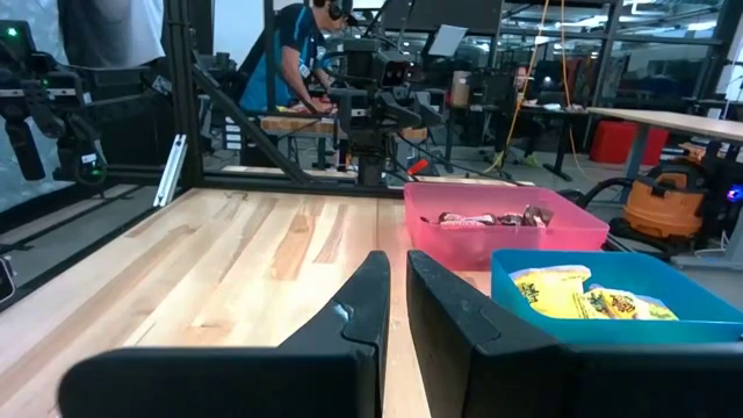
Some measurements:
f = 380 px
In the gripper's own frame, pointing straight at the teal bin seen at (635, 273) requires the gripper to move down.
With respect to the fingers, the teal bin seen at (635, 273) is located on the right.
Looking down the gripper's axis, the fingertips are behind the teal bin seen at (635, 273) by 267 millimetres.
